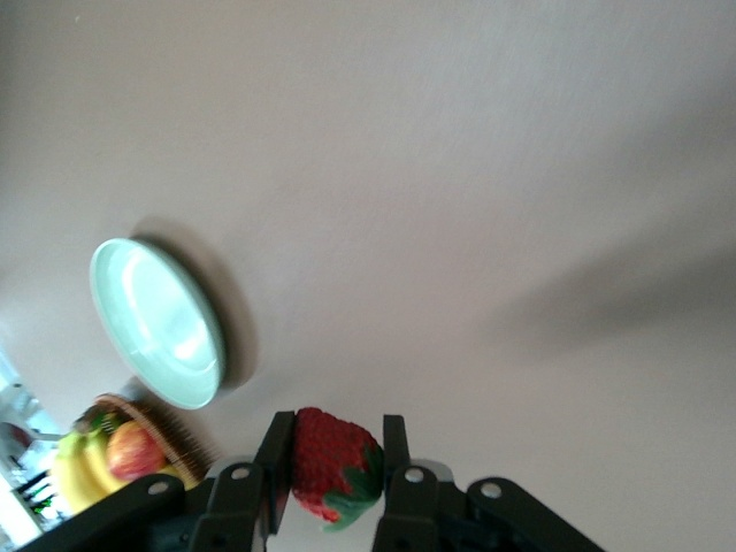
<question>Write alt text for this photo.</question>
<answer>A robot gripper holds a strawberry near a pale green dish and a basket of fruit.</answer>
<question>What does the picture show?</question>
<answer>A black gripper has a strawberry between its fingers above a plain pale surface, with a light green dish and a fruit basket off to the left.</answer>
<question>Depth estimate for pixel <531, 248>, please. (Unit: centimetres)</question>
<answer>24.2 centimeters</answer>
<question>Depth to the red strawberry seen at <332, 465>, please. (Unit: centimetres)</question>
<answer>13.3 centimeters</answer>
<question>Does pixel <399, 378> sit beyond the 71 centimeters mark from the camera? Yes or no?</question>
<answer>no</answer>
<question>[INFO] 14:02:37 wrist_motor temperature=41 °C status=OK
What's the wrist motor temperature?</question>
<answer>The wrist motor temperature is 41 °C.</answer>
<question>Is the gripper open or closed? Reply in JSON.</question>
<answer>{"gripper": "closed"}</answer>
